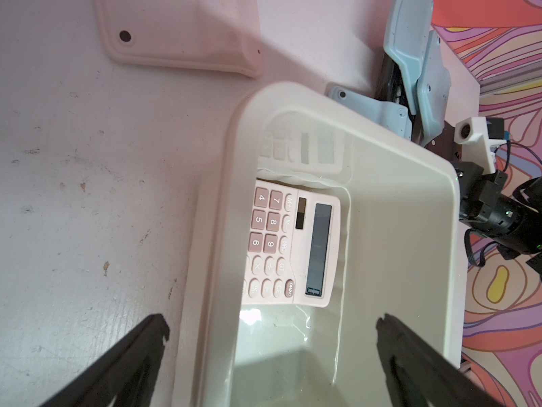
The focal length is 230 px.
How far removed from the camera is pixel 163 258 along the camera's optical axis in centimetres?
20.5

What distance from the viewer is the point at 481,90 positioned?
664mm

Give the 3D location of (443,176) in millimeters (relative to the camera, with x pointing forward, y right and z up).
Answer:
(208, 157, 23)

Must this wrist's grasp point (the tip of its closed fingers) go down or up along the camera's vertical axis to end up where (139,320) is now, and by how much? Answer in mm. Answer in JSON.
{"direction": "down", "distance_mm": 45}

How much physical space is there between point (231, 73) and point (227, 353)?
0.753ft

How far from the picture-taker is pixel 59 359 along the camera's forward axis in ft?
0.56

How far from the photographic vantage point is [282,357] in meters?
0.27

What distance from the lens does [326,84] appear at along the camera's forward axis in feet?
1.00

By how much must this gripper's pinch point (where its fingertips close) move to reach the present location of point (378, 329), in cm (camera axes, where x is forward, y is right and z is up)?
(0.1, 4.6, -0.1)

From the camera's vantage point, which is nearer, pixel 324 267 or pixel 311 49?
pixel 324 267

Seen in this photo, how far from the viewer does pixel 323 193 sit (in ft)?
0.87

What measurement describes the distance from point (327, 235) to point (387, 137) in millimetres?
125

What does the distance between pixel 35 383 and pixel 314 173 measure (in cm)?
26.5

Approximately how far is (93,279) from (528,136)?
36.48 inches

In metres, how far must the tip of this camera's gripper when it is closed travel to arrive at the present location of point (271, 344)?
0.20

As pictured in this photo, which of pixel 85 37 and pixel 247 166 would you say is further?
pixel 85 37

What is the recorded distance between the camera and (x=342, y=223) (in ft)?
0.93

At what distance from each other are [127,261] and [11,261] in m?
0.07

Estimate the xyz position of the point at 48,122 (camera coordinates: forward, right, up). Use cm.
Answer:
(16.1, -15.9, 5.4)

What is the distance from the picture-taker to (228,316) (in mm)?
110

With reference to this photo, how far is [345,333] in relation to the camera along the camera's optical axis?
28.1cm

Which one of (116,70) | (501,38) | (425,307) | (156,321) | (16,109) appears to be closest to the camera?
(156,321)

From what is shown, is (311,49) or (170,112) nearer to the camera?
(170,112)

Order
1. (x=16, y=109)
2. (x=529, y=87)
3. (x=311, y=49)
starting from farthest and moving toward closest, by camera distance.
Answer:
(x=529, y=87) > (x=311, y=49) > (x=16, y=109)

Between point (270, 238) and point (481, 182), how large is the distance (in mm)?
291

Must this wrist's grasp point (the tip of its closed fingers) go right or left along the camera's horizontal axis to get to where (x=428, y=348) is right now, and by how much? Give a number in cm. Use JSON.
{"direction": "right", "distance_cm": 5.2}

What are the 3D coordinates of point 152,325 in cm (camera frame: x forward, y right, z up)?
(9.1, -4.7, -4.5)
